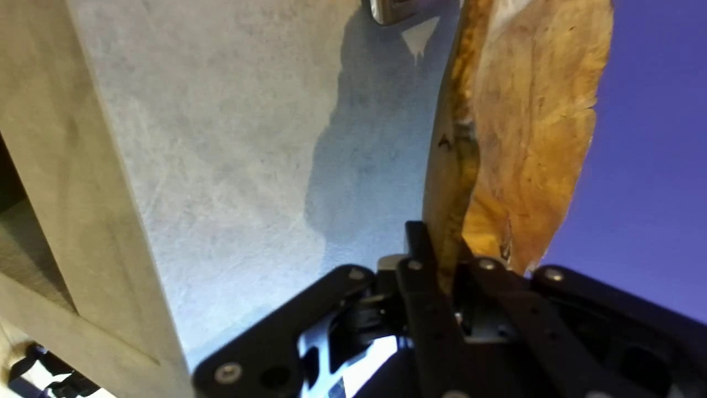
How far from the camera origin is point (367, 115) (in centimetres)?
22.6

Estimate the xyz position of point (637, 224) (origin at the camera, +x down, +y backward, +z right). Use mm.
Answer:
(26, -445, 309)

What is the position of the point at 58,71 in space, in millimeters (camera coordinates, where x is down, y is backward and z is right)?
(-35, -111, -81)

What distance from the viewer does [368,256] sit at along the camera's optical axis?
251mm

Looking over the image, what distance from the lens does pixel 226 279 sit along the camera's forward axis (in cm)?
15.3

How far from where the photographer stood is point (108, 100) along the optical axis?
107 mm

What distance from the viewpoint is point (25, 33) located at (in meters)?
0.112

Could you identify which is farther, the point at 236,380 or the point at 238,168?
the point at 238,168

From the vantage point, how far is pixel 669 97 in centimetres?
40.2

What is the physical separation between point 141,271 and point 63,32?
72 mm

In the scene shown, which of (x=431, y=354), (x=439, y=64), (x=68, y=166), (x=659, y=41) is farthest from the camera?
(x=659, y=41)

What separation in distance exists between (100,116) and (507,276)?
0.403 feet

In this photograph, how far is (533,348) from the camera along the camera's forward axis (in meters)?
0.084

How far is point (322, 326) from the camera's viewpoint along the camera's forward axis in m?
0.099

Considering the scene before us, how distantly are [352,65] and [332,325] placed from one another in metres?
0.143

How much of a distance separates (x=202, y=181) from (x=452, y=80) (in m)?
0.087

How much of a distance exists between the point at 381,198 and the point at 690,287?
394 mm

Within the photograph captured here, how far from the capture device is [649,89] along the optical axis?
1.341 feet

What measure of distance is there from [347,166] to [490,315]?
0.125 metres

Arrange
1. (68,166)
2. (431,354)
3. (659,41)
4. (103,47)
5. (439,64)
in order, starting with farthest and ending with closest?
(659,41) → (439,64) → (68,166) → (103,47) → (431,354)

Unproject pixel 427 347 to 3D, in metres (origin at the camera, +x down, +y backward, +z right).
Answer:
(0.030, -0.083, 0.015)

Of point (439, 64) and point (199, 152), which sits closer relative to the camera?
point (199, 152)

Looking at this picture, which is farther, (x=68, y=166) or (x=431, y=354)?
(x=68, y=166)
